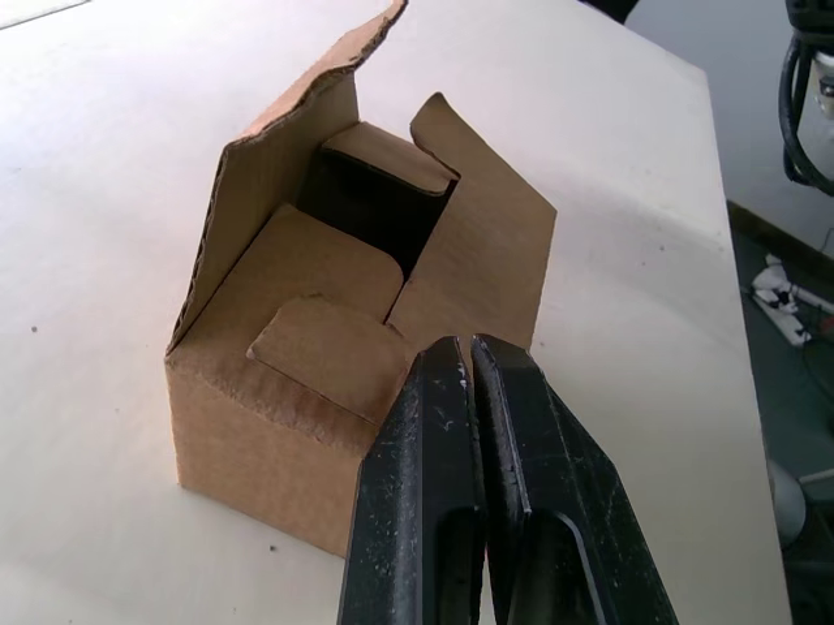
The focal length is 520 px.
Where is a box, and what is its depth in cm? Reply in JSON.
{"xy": [357, 244], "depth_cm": 12.1}
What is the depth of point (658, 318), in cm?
26.9
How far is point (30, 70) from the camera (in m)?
0.216
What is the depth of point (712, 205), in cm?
38.7
